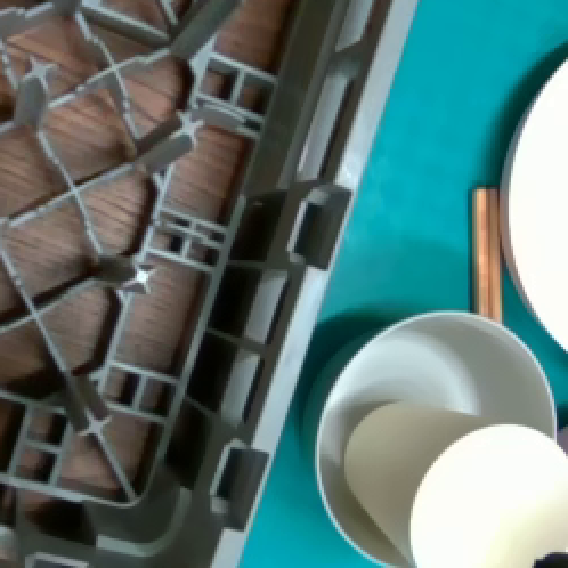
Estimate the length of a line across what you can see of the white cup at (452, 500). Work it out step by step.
True span ≈ 7.1 cm
Edges: (397, 549), (533, 430)
Span in the image = √((533 - 397)² + (549 - 430)²) = 181 px
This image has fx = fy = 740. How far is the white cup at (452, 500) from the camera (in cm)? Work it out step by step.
Depth = focal length · true span / span in the image = 740 · 7.1 / 181 = 29.0 cm
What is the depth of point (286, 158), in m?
0.299
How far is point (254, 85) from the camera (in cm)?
33.7
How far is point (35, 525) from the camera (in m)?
0.312
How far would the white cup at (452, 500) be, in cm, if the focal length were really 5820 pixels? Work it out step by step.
Depth = focal length · true span / span in the image = 5820 · 7.1 / 181 = 228.3 cm
